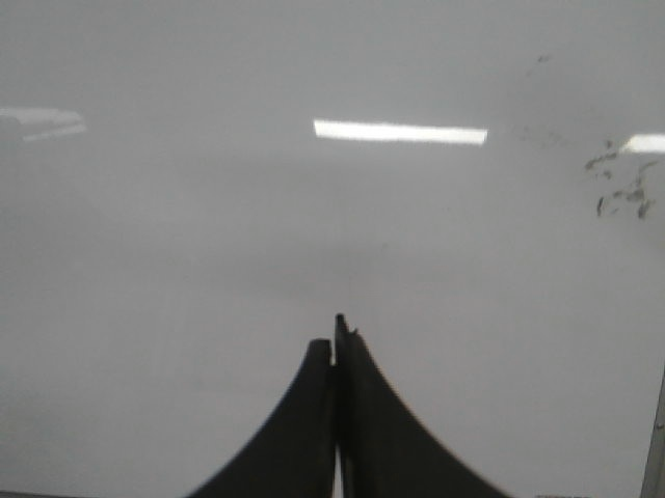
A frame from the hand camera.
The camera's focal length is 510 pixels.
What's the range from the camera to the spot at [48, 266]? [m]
The estimated depth of the spot at [48, 266] from the camera is 0.411 m.
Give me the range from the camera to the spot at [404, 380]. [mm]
Measured from the camera, the spot at [404, 380] is 412 mm away.
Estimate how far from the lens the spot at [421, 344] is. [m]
Along the camera's viewing axis, the spot at [421, 344] is 0.406 m out.
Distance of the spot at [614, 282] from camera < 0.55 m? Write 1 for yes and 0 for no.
1
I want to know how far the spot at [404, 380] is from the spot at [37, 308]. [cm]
The vector from the spot at [404, 380] to the spot at [37, 308] has a length of 30.2 cm.
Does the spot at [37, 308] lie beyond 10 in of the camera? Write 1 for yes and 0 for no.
1
